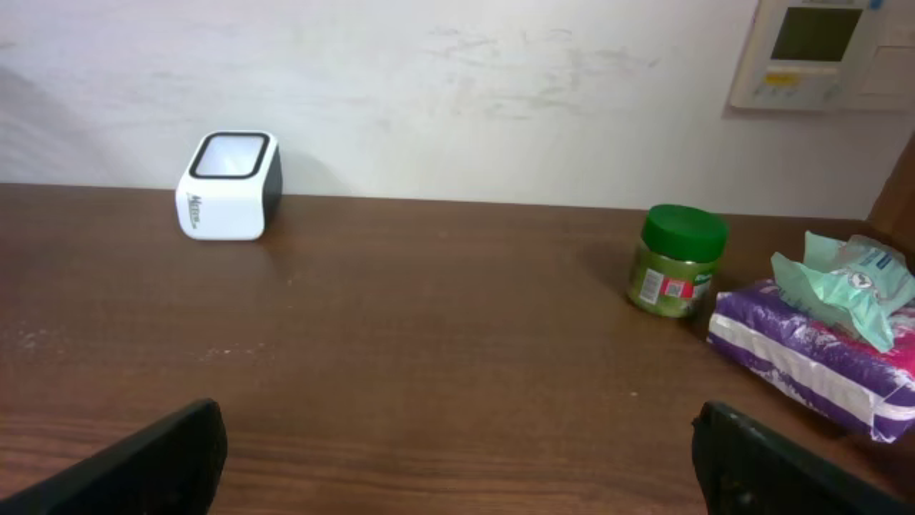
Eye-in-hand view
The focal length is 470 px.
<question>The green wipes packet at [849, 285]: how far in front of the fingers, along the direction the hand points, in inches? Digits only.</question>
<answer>7.7</answer>
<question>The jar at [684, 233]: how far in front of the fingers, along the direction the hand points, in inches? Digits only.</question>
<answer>10.9</answer>
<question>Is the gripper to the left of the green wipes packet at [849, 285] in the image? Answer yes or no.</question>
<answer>yes</answer>
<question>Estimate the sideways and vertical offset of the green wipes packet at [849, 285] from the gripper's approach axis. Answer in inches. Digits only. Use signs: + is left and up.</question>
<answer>[-10.2, -2.8]</answer>
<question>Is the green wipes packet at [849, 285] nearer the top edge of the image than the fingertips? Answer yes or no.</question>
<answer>yes</answer>
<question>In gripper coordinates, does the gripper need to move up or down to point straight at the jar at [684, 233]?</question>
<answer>down</answer>
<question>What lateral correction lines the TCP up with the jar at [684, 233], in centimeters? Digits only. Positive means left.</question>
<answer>-18.5</answer>
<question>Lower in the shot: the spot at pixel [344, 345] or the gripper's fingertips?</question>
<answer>the gripper's fingertips</answer>
